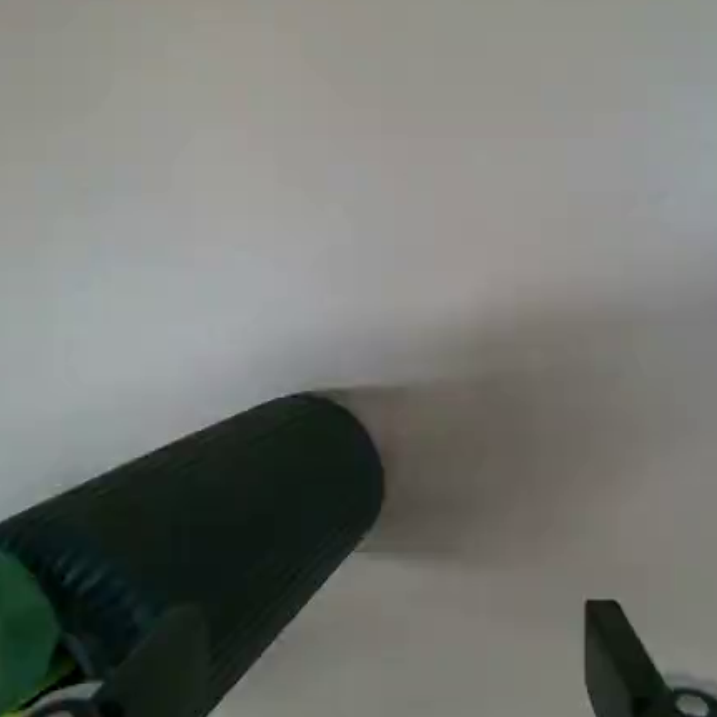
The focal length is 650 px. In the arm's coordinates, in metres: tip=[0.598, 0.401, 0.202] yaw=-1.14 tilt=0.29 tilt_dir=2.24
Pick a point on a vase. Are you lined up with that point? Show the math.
Vase: at (218, 521)
Where the gripper would land: (522, 421)
Gap right in the picture ≈ -0.091 m
Gap up in the picture ≈ -0.012 m
Picture right, in the arm's axes = (cos(yaw), sin(yaw)) = (cos(-1.14), sin(-1.14)) = (0.418, -0.909)
Picture up, in the arm's axes = (-sin(yaw), cos(yaw)) = (0.909, 0.418)
Move = gap right × picture right + gap up × picture up = -0.091 × (0.418, -0.909) + (-0.012) × (0.909, 0.418) = (-0.049, 0.078) m
New position = tip + move = (0.598, 0.401) + (-0.049, 0.078) = (0.549, 0.479) m
Length of the move = √((-0.049)² + 0.078²) = 0.092 m
Lined up (within 0.02 m)? 0.092 ≥ 0.02, so no
